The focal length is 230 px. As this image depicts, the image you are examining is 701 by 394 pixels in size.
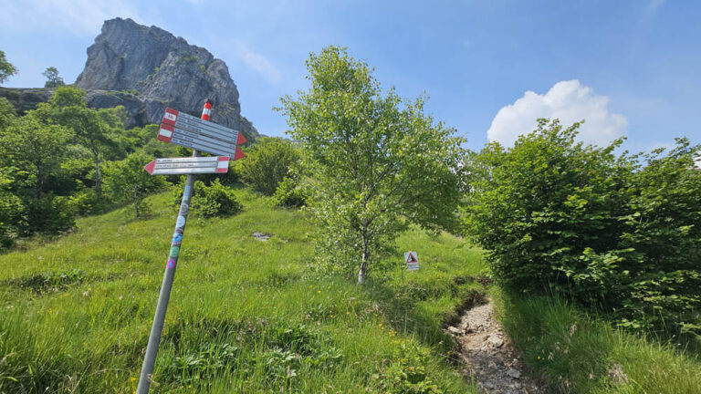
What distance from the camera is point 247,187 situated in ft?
82.6

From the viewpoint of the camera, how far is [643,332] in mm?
4355

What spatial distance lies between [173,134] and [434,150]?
517 centimetres

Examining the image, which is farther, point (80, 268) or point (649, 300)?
point (80, 268)

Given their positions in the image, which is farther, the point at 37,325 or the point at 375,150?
the point at 375,150

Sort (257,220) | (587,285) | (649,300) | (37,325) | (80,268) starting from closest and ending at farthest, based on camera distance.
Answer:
(37,325)
(649,300)
(587,285)
(80,268)
(257,220)

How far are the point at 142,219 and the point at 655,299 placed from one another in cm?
2347

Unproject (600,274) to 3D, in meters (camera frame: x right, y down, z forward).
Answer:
(5.27, 1.63, 4.88)

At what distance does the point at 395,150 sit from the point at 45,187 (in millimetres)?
35262

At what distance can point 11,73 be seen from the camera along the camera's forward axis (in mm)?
53969

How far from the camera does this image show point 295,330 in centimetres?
383

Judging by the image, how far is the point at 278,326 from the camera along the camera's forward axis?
155 inches

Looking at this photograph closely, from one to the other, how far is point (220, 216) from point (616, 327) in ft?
62.5

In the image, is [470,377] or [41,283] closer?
[470,377]

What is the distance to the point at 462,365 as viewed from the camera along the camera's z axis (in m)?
5.39

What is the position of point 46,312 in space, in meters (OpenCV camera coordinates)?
(-4.42, 1.68, 3.36)

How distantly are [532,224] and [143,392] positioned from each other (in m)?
7.70

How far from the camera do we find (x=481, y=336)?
6883 mm

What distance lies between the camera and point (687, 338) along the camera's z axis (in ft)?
14.1

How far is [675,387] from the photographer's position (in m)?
3.22

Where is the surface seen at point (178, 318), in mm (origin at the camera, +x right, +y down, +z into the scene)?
(-2664, 1887, 3578)

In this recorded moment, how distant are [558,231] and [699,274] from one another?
7.39ft

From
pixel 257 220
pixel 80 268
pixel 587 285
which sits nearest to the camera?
pixel 587 285
